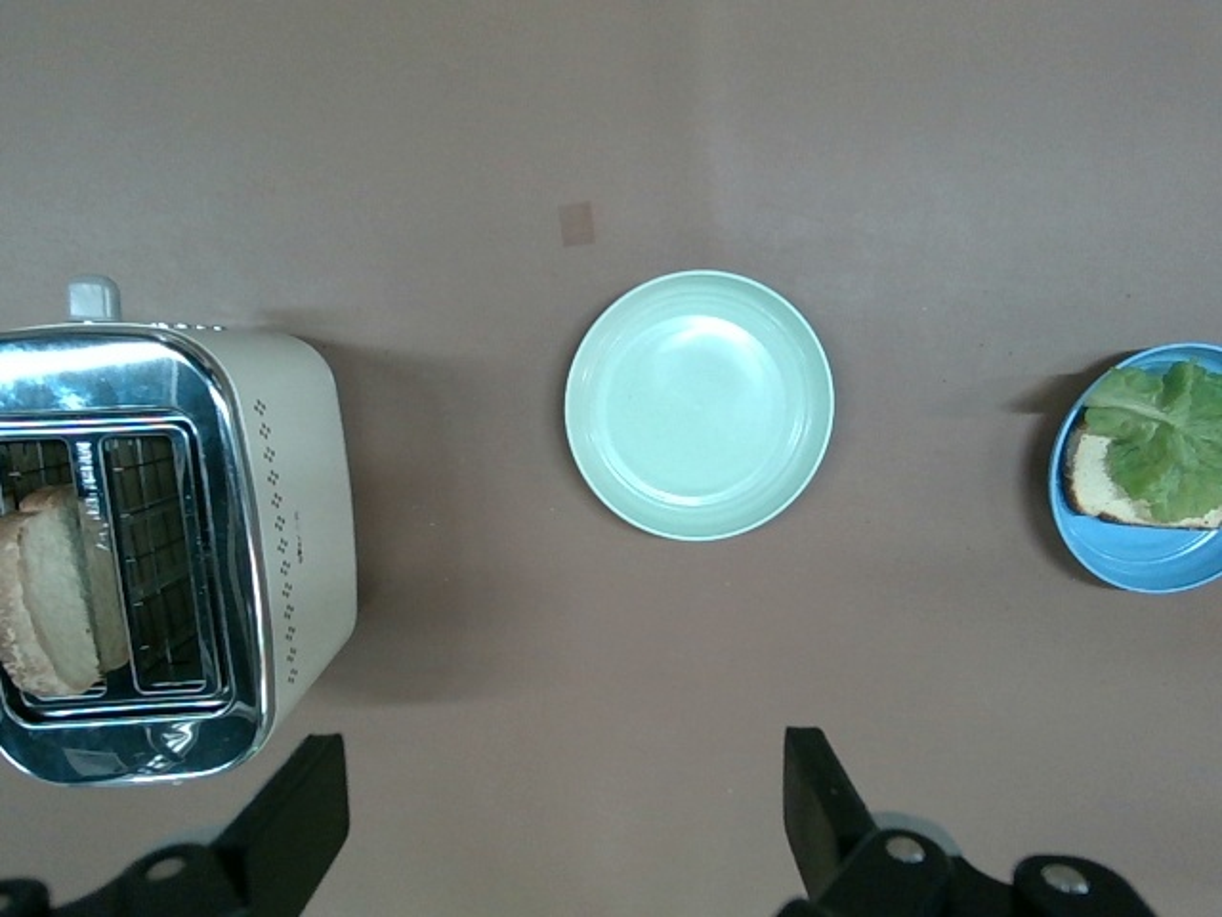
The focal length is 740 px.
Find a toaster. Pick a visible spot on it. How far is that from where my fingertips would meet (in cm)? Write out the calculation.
Where the fingertips would meet: at (570, 746), depth ≈ 16.4 cm
Toaster: at (287, 497), depth ≈ 42.8 cm
Ahead = object depth − fingertip depth = 42.8 − 16.4 = 26.4 cm
Right of the fingertips ≈ -18.1 cm
Down from the fingertips ≈ -4.4 cm
Total distance = √(ahead² + right² + down²) = √(26.4² + (-18.1)² + (-4.4)²) = 32.3 cm
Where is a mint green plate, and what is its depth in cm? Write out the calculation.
Pixel: (701, 404)
Opposite edges: (603, 502), (795, 310)
Apparent size = √((795 − 603)² + (502 − 310)²) = 272 px
Actual size ≈ 20.0 cm
Distance from the camera = focal length × actual size / apparent size = 740 × 20.0 / 272 = 54.4 cm
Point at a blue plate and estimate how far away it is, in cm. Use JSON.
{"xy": [1146, 554], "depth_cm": 60.0}
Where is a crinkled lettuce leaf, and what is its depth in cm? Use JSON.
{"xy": [1171, 440], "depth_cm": 56.9}
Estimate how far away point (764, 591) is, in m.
0.597
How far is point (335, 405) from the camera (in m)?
0.527
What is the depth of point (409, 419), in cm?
55.9
